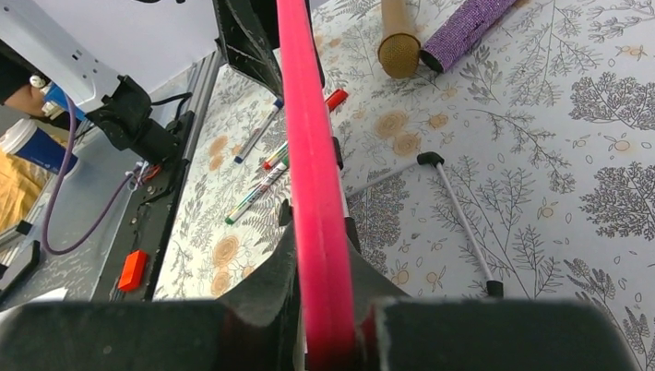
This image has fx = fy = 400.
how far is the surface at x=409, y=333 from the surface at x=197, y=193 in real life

around 570mm

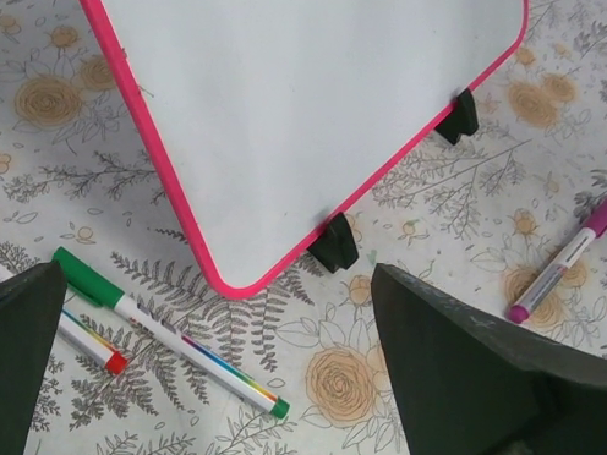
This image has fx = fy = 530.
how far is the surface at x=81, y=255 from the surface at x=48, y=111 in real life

around 98mm

